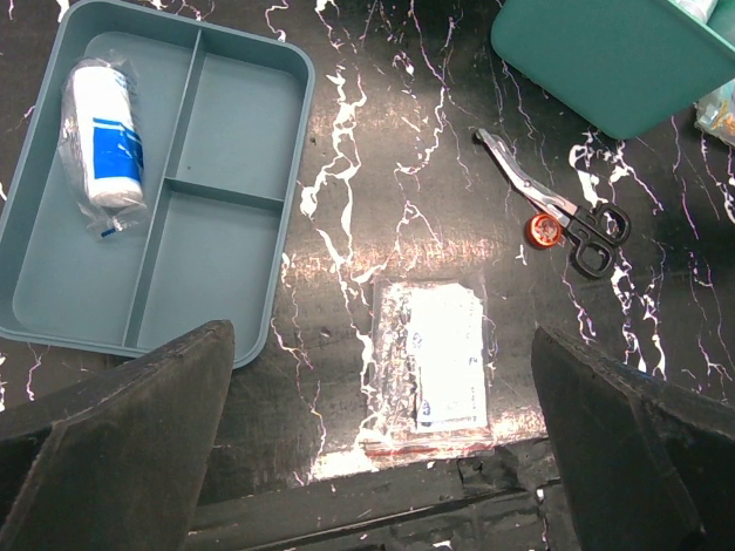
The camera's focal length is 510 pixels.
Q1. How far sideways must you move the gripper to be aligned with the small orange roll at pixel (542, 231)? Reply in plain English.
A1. 117 millimeters to the right to line up with the small orange roll at pixel (542, 231).

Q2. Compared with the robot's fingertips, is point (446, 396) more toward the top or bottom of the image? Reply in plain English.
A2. Point (446, 396) is closer to the bottom edge than the robot's fingertips.

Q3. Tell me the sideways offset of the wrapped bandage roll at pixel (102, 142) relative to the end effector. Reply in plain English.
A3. Approximately 166 millimeters to the left.

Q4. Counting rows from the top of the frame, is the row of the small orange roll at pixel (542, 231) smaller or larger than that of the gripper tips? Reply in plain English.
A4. The row number is smaller for the small orange roll at pixel (542, 231).

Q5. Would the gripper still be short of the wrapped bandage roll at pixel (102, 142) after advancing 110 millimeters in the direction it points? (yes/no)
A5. Yes.

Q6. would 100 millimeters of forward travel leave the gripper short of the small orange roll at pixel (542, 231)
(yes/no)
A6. Yes.

